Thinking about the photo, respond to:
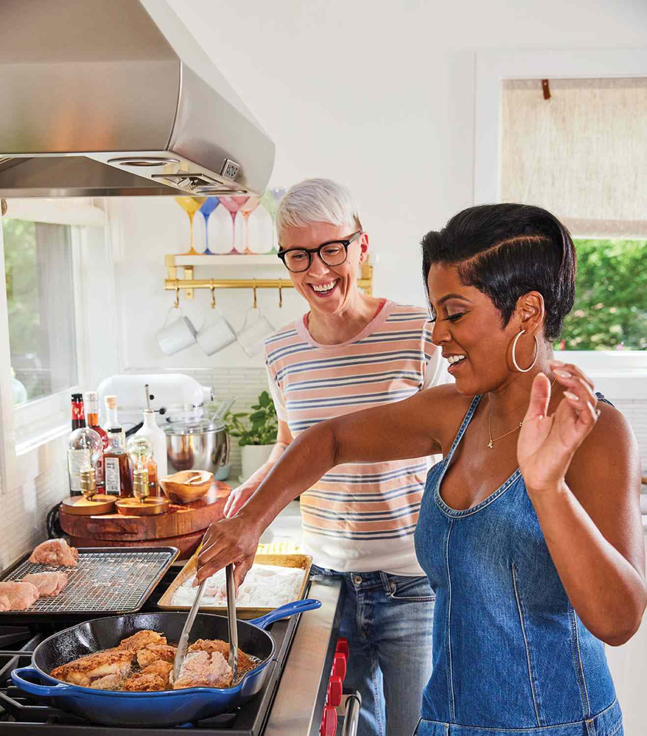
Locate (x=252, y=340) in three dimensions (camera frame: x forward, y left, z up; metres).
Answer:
(2.91, 0.25, 0.10)

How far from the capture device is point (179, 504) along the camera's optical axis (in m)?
2.10

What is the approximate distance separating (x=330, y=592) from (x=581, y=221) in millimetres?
1839

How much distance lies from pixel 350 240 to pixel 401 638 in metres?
0.84

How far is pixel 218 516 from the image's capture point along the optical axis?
2.13 m

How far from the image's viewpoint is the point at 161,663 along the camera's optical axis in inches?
50.5

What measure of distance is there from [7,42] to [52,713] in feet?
3.07

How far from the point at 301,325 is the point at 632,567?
1080mm

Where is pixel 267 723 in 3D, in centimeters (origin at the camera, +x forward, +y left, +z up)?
(124, 8, -54)

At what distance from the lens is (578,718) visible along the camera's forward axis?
3.79 feet

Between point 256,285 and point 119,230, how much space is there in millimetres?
536

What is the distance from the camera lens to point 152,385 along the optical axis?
2.55 metres

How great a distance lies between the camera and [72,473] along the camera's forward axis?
6.97ft

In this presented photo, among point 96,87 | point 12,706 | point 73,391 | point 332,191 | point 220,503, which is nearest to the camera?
point 96,87

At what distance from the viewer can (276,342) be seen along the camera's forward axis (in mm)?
1944

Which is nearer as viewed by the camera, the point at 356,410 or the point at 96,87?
the point at 96,87

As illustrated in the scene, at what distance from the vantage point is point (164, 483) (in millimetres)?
2111

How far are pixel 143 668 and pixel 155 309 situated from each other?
187 centimetres

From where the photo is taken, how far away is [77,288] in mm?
2906

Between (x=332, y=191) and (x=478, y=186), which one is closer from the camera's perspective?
(x=332, y=191)

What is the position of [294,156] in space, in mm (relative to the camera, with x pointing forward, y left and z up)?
(2889, 103, 744)

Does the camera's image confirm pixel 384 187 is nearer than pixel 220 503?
No

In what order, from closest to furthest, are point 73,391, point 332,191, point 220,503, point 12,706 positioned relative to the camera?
point 12,706 < point 332,191 < point 220,503 < point 73,391
